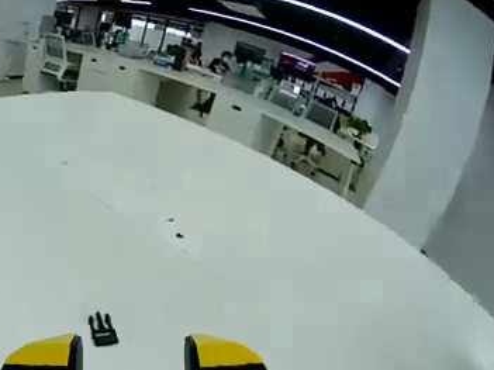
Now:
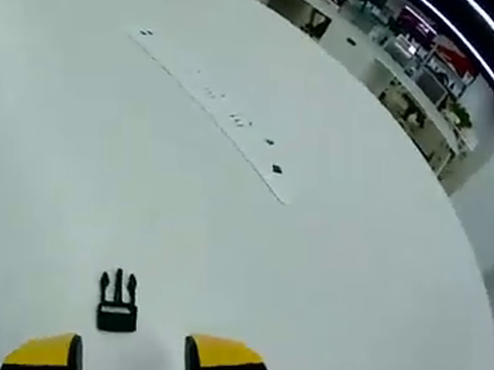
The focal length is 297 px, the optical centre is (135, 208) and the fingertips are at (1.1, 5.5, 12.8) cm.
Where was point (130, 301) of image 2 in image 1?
[110, 329]
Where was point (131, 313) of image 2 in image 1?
[112, 335]
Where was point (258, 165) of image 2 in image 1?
[168, 238]
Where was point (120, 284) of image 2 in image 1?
[100, 320]
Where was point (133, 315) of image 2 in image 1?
[114, 337]
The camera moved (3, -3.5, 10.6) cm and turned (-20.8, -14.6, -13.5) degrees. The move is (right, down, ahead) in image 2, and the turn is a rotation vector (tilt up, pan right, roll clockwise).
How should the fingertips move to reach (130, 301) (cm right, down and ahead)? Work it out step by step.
Match in image 1: (110, 329)
Lens distortion: too large to triangulate
Depth by eye: about 14.4 cm
Right of the camera: about -0.2 cm
Down from the camera: about 4.7 cm
From the fingertips = (right, down, depth) - fingertips = (-0.2, 4.7, 14.4) - (1.1, 5.5, 12.8) = (-1.3, -0.8, 1.6) cm
Would closing now pinch that exact spot? no
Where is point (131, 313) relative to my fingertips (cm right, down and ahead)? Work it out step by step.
Match in image 1: (112, 335)
Lens distortion: too large to triangulate
Depth by eye: about 13.8 cm
Right of the camera: about -0.2 cm
Down from the camera: about 5.1 cm
From the fingertips = (right, down, depth) - fingertips = (-0.2, 5.1, 13.8) - (1.1, 5.5, 12.8) = (-1.3, -0.4, 1.0) cm
Would closing now pinch that exact spot? maybe
